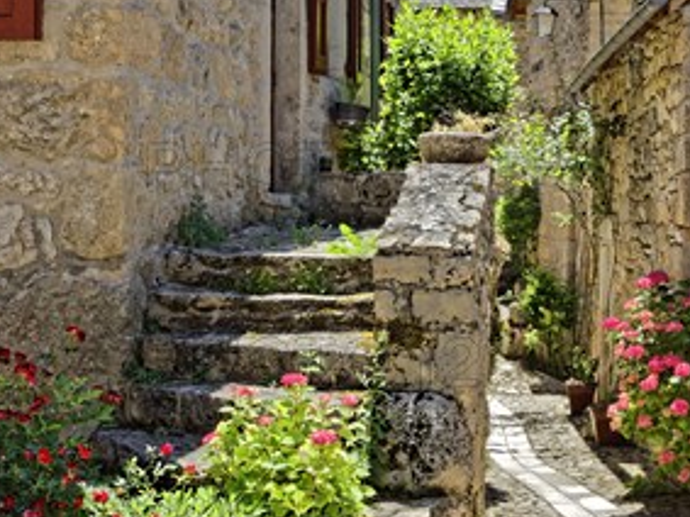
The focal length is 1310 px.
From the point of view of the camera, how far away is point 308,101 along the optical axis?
386 inches

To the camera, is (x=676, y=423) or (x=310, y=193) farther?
(x=310, y=193)

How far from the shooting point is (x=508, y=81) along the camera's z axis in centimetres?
1080

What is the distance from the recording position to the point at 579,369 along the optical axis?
12.7 metres

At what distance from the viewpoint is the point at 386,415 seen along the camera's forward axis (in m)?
5.30

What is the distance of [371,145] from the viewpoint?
1044 cm

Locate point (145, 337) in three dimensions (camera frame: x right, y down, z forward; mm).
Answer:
(-950, 376, 6255)

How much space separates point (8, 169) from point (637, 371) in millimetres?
4367

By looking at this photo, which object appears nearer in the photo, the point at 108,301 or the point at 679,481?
the point at 108,301

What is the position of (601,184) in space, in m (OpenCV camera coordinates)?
(2.45, -0.71, 12.42)

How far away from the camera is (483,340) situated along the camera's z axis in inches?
221

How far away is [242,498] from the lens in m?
4.78

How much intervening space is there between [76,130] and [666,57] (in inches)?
190

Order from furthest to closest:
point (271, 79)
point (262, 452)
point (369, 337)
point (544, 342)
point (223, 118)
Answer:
point (544, 342)
point (271, 79)
point (223, 118)
point (369, 337)
point (262, 452)

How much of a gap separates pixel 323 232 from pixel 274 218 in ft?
1.93

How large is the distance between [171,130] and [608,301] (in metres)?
6.39

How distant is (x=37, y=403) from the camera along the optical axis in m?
4.68

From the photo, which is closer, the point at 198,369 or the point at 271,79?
the point at 198,369

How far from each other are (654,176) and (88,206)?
5.19m

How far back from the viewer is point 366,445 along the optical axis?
521 centimetres

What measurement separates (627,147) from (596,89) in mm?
1929

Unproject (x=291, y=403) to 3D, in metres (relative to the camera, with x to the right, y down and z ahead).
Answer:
(-0.20, 0.55, 5.01)

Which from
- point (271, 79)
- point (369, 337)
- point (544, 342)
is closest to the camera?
point (369, 337)
